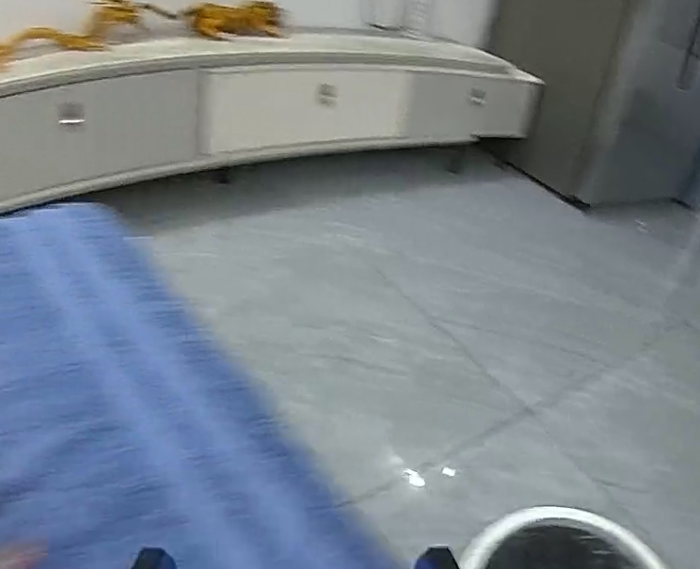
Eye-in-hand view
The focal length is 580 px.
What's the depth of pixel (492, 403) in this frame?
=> Roughly 1.019 meters.
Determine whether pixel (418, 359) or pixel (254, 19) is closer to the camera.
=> The closer one is pixel (418, 359).
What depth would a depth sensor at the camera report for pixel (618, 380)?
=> Somewhere near 1.159 meters.
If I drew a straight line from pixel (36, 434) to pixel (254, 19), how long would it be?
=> About 1.357 meters apart.
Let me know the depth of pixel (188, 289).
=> The camera is 1.136 meters from pixel (188, 289).
